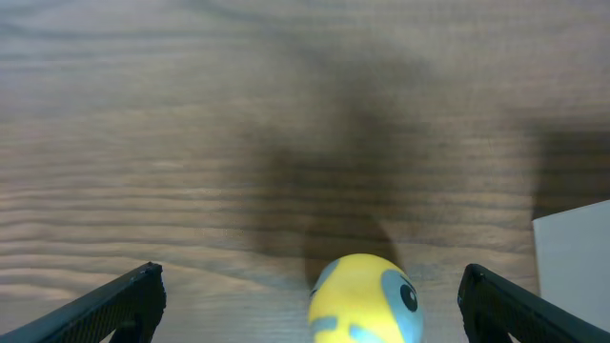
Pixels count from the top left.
Euclidean distance to the rounded yellow toy from fingertips (cm)	5.4
